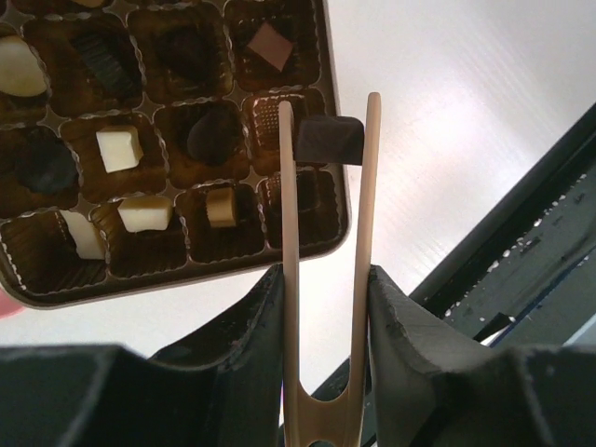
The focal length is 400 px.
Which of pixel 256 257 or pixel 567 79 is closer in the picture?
pixel 256 257

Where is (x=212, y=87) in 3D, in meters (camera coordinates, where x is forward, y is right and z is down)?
(0.207, -0.043, -0.069)

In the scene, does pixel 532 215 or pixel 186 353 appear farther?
pixel 532 215

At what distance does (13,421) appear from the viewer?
3.2 cm

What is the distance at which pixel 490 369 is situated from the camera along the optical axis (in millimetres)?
38

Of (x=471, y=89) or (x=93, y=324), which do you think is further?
(x=93, y=324)

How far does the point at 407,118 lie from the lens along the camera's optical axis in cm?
26.1

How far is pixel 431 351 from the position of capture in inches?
2.76

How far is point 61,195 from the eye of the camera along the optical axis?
0.739 ft

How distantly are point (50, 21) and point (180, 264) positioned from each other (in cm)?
12.7

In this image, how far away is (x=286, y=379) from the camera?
0.126m

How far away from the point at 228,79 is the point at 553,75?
0.221m

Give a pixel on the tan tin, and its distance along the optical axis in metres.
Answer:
(168, 274), 0.225 metres

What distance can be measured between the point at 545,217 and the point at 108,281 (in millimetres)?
307

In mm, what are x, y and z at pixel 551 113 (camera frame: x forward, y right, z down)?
(270, 181, -79)

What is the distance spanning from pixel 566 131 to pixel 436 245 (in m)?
0.127

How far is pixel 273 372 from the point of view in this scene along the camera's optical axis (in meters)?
0.113

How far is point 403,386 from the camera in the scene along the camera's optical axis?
7.6cm
